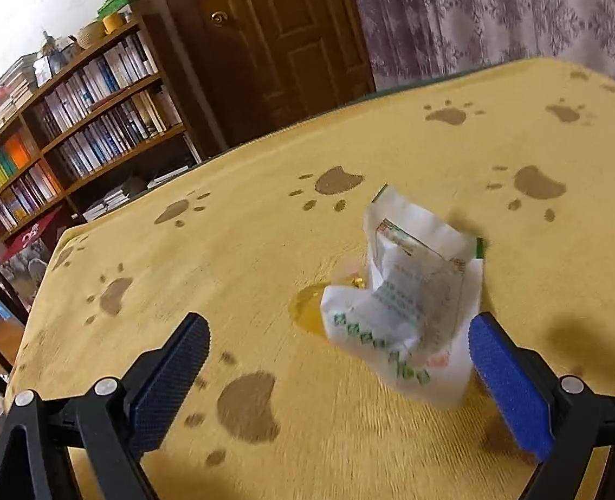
**Find the distance between the surface at [78, 249] and the surface at [429, 84]. In cm, please.**
The distance separating the surface at [78, 249] and the surface at [429, 84] is roughly 49.1 cm.

**Find the distance between the surface at [408, 371] and the surface at [452, 24]. In cm, please.**
The distance separating the surface at [408, 371] and the surface at [452, 24] is roughly 97.6 cm.

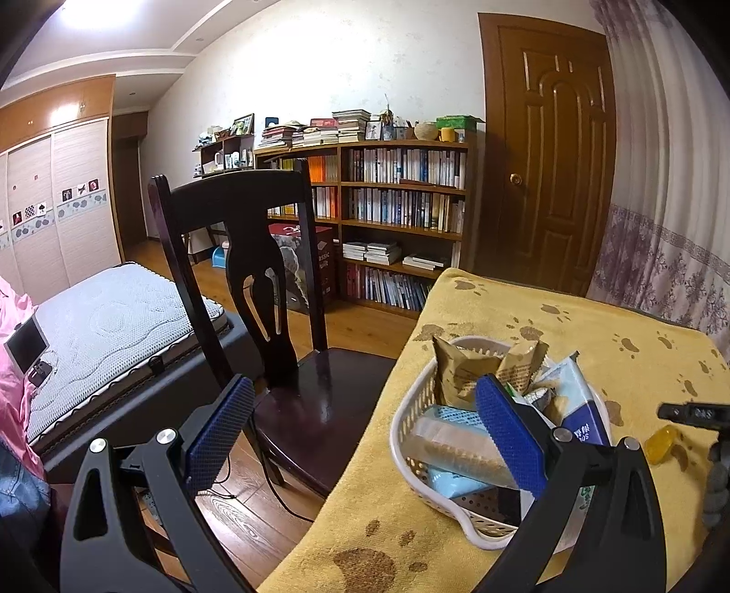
**Find the distance between the surface at [245, 481] and the surface at [497, 363]. In cm, please.**
The distance separating the surface at [245, 481] and the surface at [497, 363] is roughly 99.4 cm.

**Find the distance between the surface at [329, 460] and the surface at [360, 277]. In cm, please.**
The distance separating the surface at [329, 460] and the surface at [360, 277] is roughly 152.1 cm.

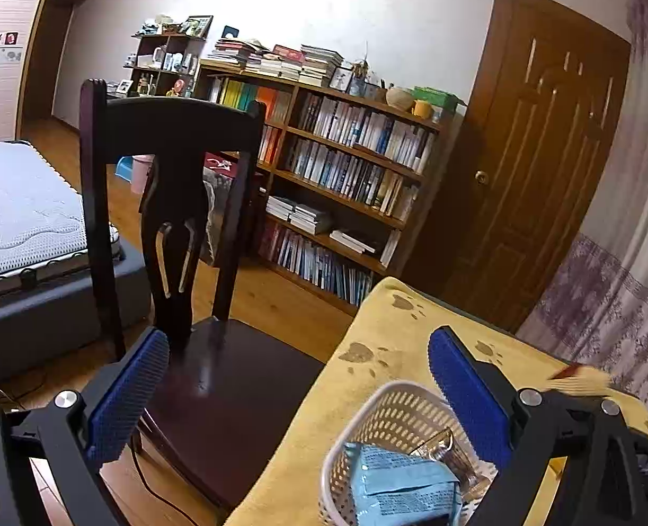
**Find the distance between the surface at [318, 145] and the surface at [507, 9]. In cm, please.**
The distance separating the surface at [318, 145] and the surface at [507, 9] is roughly 139.4 cm.

**Find the distance between the surface at [489, 158] and the surface at [366, 197]. In cm, please.**
The distance separating the surface at [489, 158] and the surface at [366, 197] is roughly 70.6 cm.

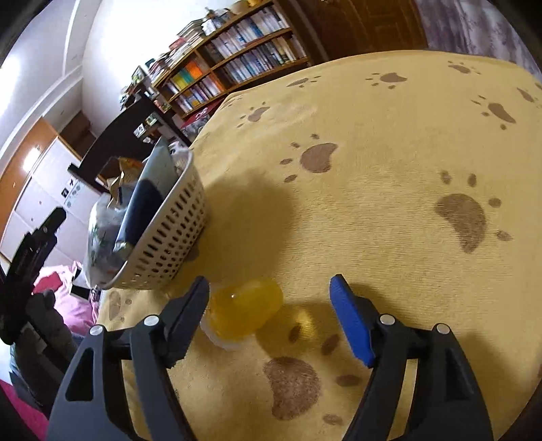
**Find the distance between the surface at [242, 320] and the surface at [414, 144]. In cm, please.**
The distance separating the surface at [242, 320] and the surface at [414, 144] is roughly 19.6 cm.

**Find the distance between the surface at [250, 251] and the surface at [413, 211]. In cm, please.**
The distance separating the surface at [250, 251] and the surface at [413, 211] is roughly 13.1 cm.

